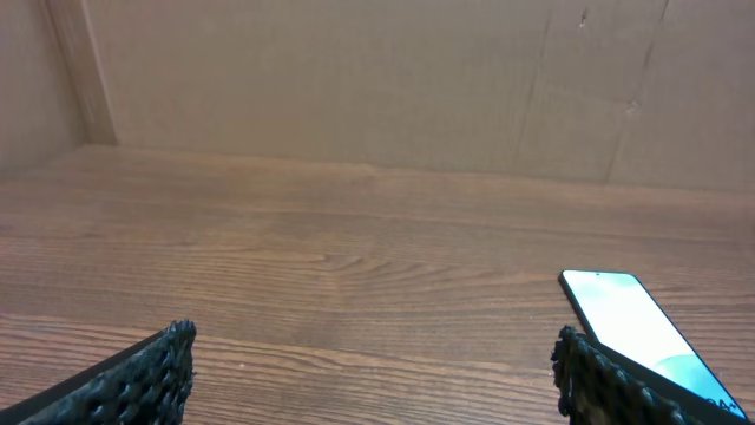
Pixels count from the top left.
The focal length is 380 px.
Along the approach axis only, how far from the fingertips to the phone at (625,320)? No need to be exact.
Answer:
18 centimetres.
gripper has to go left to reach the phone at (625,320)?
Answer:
Nope.
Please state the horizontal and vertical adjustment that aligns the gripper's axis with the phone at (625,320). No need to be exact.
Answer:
Right: 21 centimetres and down: 16 centimetres.
